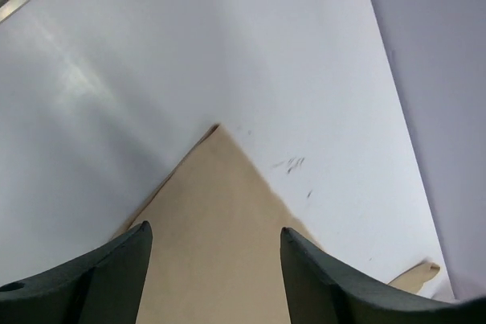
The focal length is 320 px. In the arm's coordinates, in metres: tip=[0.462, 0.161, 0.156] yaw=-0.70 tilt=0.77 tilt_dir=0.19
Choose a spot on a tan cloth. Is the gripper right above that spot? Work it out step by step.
Tan cloth: pixel (214, 321)
Going straight down, the gripper lands at: (135, 173)
Error right in the image ~ 0.078 m
Error up in the image ~ -0.187 m
Image right, in the arm's axes = (cos(yaw), sin(yaw)) = (cos(-0.70), sin(-0.70)) = (0.765, -0.644)
Image up, in the arm's axes = (-sin(yaw), cos(yaw)) = (0.644, 0.765)
Move = error right * image right + error up * image up = 0.078 * (0.765, -0.644) + (-0.187) * (0.644, 0.765) = (-0.061, -0.193) m
Target = tip + move = (0.462, 0.161) + (-0.061, -0.193) = (0.401, -0.032) m
Distance to move = sqrt((-0.061)**2 + (-0.193)**2) = 0.202 m
Lined up (within 0.02 m)? 0.202 >= 0.02, so no
